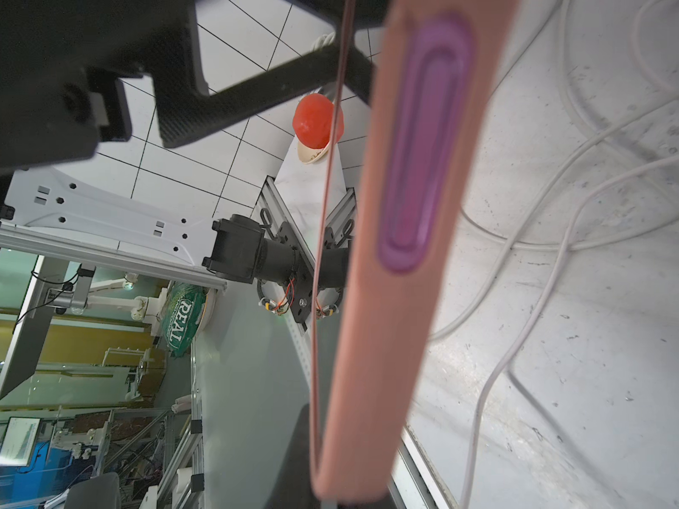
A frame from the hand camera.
I'd like the distance from the camera to the spot at pixel (157, 159).
Answer:
0.602 meters
Depth of the spot at pixel (310, 218) from the viewer?
Answer:
0.496 meters
Please give distance of the spot at pixel (324, 119) from the spot at pixel (291, 400).
Answer:
0.409 meters
What's the distance to the spot at pixel (237, 102) from the camera position?
Answer:
0.091 meters
Which is farther out, the spot at pixel (291, 400) or the spot at pixel (606, 194)?
Answer:
the spot at pixel (291, 400)
Okay, the spot at pixel (324, 119) versus the spot at pixel (236, 117): which one's closer to the camera?
Answer:
the spot at pixel (236, 117)
How long would a straight line from the spot at pixel (310, 218) to the spot at pixel (606, 194) be?
Answer:
0.380 meters
